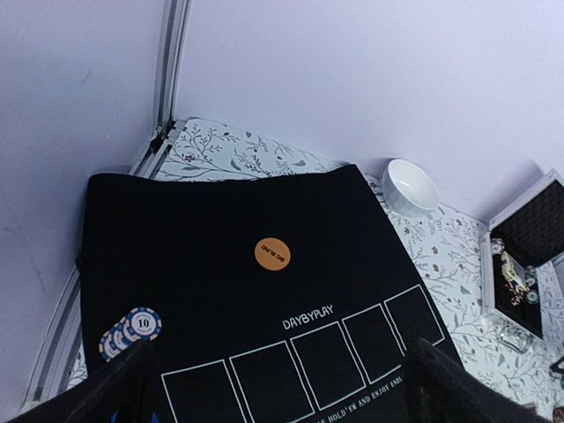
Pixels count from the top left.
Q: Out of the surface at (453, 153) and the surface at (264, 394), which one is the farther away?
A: The surface at (453, 153)
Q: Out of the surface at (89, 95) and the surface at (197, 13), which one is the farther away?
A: The surface at (197, 13)
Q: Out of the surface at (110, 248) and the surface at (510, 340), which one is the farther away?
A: The surface at (510, 340)
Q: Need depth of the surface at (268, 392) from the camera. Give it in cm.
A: Roughly 28.7 centimeters
